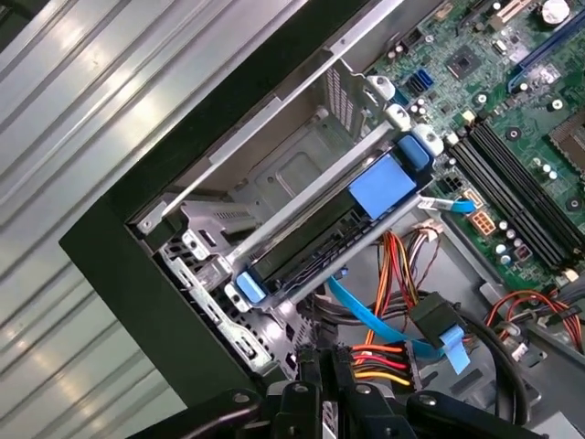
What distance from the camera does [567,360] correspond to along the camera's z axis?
23.7 centimetres

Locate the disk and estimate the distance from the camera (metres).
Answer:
[311,240], 0.189 metres

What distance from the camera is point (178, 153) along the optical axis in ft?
0.571

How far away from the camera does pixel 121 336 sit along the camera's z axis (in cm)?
37.7

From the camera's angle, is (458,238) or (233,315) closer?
(233,315)

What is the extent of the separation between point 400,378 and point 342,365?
6.3cm

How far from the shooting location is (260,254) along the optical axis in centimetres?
19.6

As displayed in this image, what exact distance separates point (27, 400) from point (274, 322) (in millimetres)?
354

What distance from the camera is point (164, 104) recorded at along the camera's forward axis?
14.02 inches

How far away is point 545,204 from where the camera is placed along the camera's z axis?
0.965ft

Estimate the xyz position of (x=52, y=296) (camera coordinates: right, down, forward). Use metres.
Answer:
(-0.258, 0.078, 0.385)

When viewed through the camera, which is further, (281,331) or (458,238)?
(458,238)

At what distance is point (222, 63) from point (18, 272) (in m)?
0.312

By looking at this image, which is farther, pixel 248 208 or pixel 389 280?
pixel 248 208

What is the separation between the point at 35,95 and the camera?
0.371m

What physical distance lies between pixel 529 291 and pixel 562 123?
0.464 ft

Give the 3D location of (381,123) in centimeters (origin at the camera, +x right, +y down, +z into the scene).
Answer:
(4.5, -5.1, 18.3)

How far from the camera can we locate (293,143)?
13.35 inches
